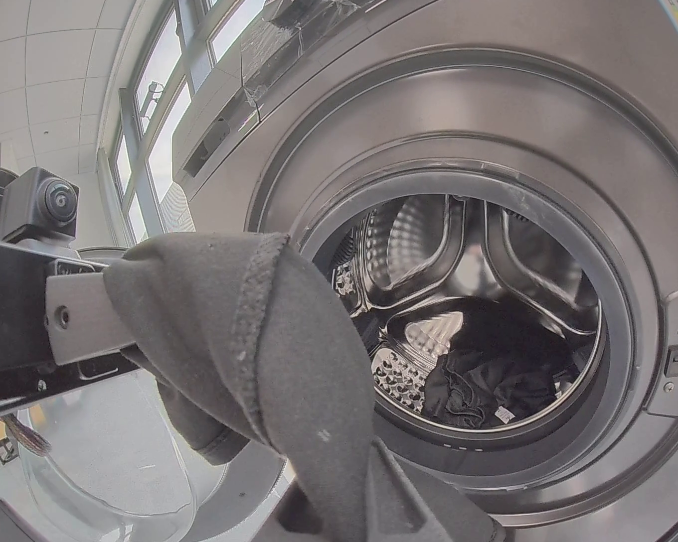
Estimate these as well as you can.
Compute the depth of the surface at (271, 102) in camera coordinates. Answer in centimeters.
Roughly 20.6 cm

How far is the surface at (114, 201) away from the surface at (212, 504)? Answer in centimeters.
Roughly 403.7 cm

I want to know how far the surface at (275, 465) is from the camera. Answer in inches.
Roughly 11.5 in

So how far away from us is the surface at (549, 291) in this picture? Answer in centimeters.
Roughly 36.0 cm

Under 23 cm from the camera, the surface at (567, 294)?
No

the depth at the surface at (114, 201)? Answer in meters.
Roughly 2.791 m

